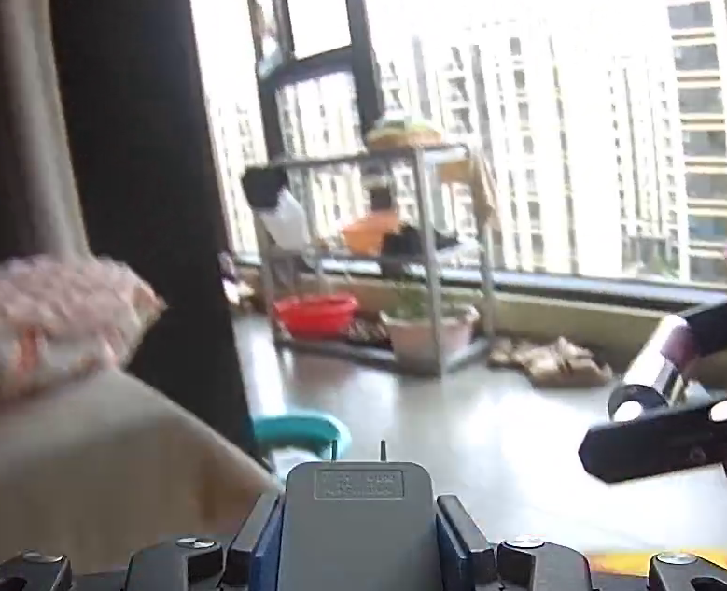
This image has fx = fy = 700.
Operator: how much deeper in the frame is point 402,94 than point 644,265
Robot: 0.44 m
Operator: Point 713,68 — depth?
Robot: 1.99 m
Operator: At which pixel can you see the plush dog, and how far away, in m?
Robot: not visible
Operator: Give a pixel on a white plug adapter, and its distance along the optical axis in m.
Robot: 356,557, 0.13 m
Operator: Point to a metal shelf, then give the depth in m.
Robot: 407,249, 2.33 m
